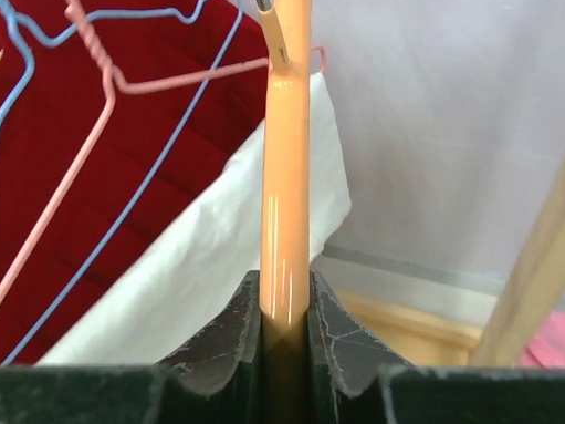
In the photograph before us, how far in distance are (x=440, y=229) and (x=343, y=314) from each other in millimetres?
561

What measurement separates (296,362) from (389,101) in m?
0.439

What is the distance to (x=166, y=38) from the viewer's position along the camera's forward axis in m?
0.389

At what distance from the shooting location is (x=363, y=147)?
56.7 centimetres

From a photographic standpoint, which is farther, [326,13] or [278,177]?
[326,13]

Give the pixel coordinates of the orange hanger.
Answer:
(285,179)

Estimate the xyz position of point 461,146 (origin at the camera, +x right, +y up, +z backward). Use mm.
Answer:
(193, 70, -512)

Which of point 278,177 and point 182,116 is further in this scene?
point 182,116

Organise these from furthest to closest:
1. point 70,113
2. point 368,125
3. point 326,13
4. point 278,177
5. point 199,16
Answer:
point 368,125 → point 326,13 → point 199,16 → point 70,113 → point 278,177

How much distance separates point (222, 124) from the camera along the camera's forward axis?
0.468 metres

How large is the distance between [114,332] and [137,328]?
0.017 metres

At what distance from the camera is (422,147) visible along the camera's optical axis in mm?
534

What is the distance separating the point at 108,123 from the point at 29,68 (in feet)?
0.295

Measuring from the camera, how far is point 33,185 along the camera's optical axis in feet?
1.000

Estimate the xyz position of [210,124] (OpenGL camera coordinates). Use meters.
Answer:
(-0.067, 0.082, -0.454)

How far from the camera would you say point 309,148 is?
0.404ft

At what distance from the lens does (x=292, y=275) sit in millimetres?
110

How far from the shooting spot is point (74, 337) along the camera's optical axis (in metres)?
0.294
